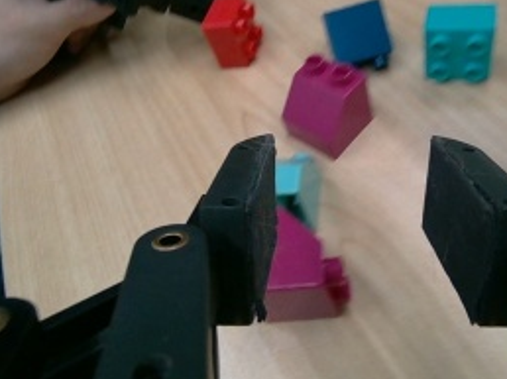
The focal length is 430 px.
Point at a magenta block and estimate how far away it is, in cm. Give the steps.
Pixel: (329, 114)
Endpoints: (306, 143), (349, 68)
Apparent size = sqrt((349 - 306)^2 + (143 - 68)^2) = 86 px
True size ≈ 4.0 cm
Distance = focal length * true size / apparent size = 430 * 4.0 / 86 = 20.0 cm
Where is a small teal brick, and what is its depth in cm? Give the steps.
Pixel: (458, 24)
Endpoints: (460, 4), (460, 77)
Apparent size = 77 - 4 = 73 px
True size ≈ 3.4 cm
Distance = focal length * true size / apparent size = 430 * 3.4 / 73 = 20.0 cm
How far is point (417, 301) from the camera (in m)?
0.15
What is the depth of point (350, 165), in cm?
19.7
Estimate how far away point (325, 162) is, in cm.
20.2
